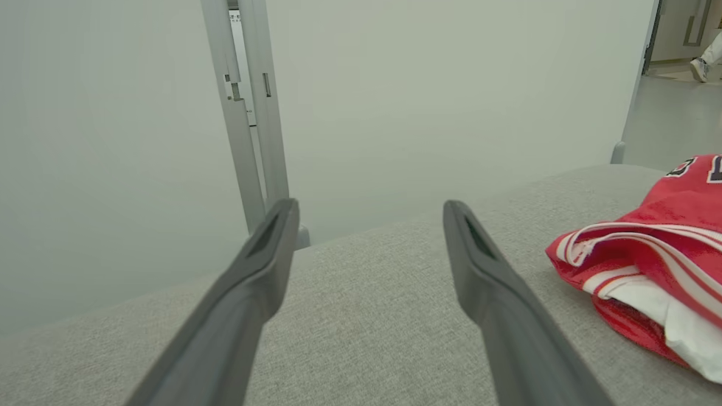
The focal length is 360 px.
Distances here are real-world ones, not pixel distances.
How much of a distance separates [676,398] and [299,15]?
0.559 meters

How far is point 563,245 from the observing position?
25.6 cm

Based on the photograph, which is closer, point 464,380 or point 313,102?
point 464,380

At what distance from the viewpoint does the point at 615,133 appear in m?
0.947

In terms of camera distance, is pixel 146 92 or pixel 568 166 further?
pixel 568 166

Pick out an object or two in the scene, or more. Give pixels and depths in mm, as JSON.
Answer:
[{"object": "jersey", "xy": [714, 233], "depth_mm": 219}]

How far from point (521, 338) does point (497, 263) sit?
0.019m

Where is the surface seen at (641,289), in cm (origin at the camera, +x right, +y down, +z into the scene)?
(17.5, 5.4, 22.3)

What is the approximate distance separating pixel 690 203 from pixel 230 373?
0.318 meters

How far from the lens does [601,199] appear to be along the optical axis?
16.43 inches

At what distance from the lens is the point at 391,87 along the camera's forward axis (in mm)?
615

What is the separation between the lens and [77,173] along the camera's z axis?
1.541 ft

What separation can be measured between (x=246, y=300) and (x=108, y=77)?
512 mm

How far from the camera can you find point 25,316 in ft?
1.659

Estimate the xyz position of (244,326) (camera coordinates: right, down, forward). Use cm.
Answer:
(-2.3, 2.4, 7.0)

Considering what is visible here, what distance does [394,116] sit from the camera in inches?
25.19

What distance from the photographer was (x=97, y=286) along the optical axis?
0.536 meters

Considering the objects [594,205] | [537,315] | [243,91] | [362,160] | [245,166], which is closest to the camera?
[537,315]
